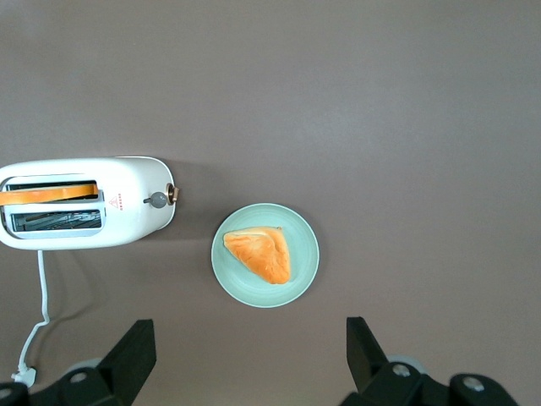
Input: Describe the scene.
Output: A white toaster with a slice in one of its slots lies at the left on a plain grey-brown surface, its white cord trailing below it. Near the middle is a round, pale green plate holding a golden triangular pastry or piece of bread. Dark gripper parts show along the bottom edge.
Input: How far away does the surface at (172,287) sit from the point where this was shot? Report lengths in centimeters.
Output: 63.1
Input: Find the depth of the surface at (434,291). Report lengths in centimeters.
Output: 63.0
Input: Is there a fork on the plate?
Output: No, there is no fork on the plate.
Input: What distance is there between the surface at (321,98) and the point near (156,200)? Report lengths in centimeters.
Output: 33.6
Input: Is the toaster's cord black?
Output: No, it's white.
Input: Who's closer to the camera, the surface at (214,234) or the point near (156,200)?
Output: point near (156,200)
